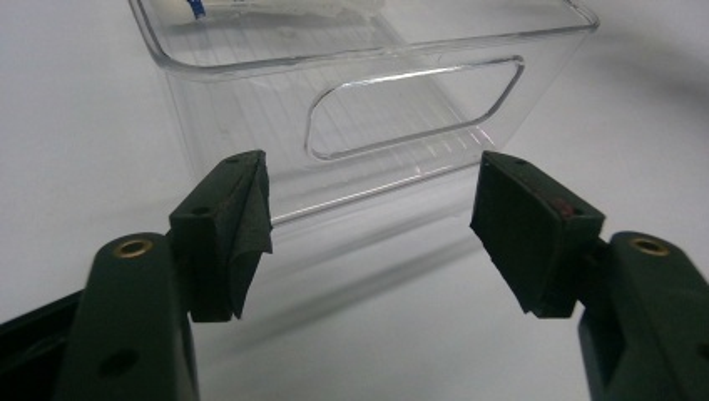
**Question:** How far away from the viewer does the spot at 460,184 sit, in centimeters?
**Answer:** Relative to the camera, the spot at 460,184 sits at a depth of 18.8 cm.

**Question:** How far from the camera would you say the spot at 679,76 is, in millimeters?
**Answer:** Seen from the camera, the spot at 679,76 lies at a depth of 312 mm.

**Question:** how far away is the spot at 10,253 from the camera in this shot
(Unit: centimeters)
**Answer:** The distance between the lens and the spot at 10,253 is 12.6 cm.

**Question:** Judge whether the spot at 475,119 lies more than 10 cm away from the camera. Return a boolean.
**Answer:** True

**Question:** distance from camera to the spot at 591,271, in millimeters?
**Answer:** The spot at 591,271 sits 77 mm from the camera.

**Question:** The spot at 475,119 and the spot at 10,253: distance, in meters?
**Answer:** Measured in 3D, the distance from the spot at 475,119 to the spot at 10,253 is 0.221 m.

